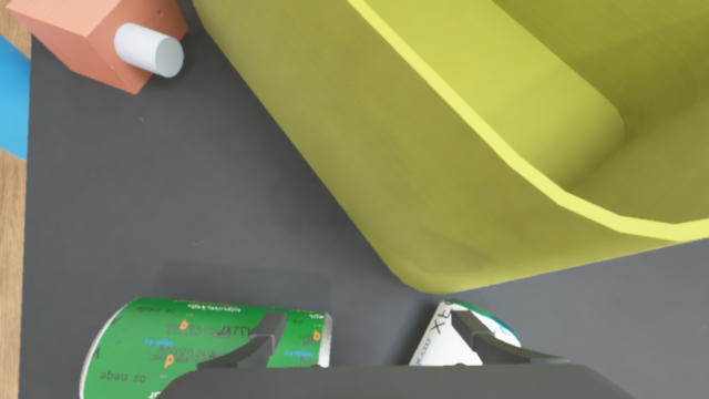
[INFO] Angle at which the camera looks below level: 69°
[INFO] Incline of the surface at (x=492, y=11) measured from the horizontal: 0°
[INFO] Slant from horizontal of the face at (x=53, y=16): 0°
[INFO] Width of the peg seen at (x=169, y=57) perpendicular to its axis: 3.2 centimetres
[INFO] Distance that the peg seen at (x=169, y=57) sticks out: 3.6 centimetres
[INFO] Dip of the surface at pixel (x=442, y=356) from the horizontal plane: 43°
